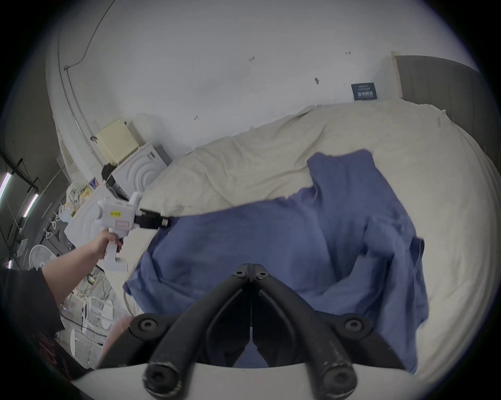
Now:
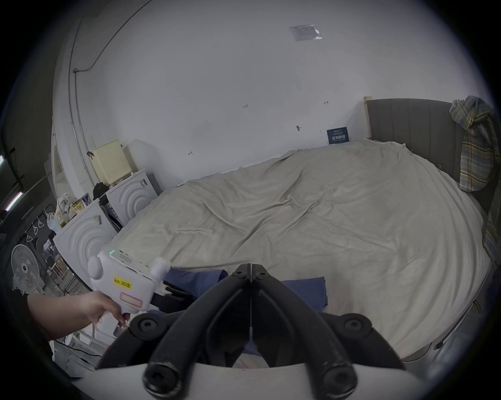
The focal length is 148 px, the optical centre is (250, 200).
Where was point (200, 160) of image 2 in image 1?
[207, 124]
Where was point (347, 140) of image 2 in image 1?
[376, 98]
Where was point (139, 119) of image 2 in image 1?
[139, 93]
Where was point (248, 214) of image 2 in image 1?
[252, 184]
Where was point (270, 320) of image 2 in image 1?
on the gripper
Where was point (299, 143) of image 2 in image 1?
[319, 98]
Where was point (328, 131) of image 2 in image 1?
[353, 86]
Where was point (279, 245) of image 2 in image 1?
[289, 234]
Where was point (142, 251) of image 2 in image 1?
[141, 231]
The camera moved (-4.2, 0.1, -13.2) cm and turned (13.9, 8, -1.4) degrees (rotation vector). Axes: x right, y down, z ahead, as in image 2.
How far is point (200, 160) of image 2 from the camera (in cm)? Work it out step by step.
Same point in image 1: (207, 124)
Lens distortion: too large to triangulate
Depth by eye ~ 132.1 cm
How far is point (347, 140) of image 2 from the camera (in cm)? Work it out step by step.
Same point in image 1: (376, 98)
Lens distortion: too large to triangulate
Depth by eye ~ 96.9 cm
